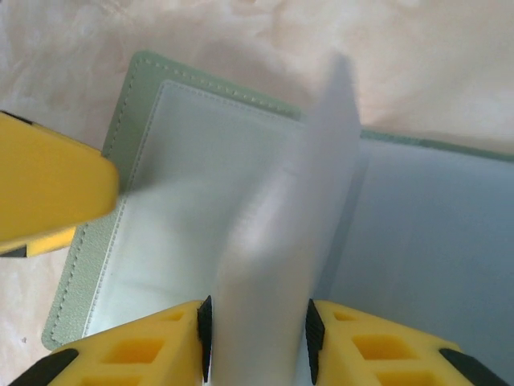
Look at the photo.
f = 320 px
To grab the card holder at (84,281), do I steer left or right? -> left
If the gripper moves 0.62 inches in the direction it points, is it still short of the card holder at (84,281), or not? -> yes
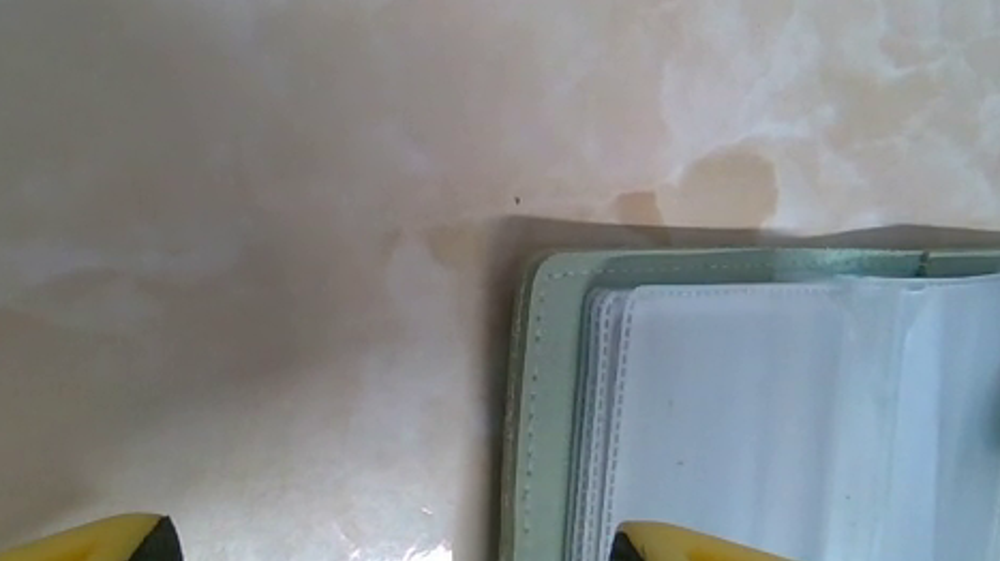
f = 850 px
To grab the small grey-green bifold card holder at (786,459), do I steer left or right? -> right
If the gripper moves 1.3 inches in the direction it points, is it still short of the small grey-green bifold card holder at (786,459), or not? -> yes
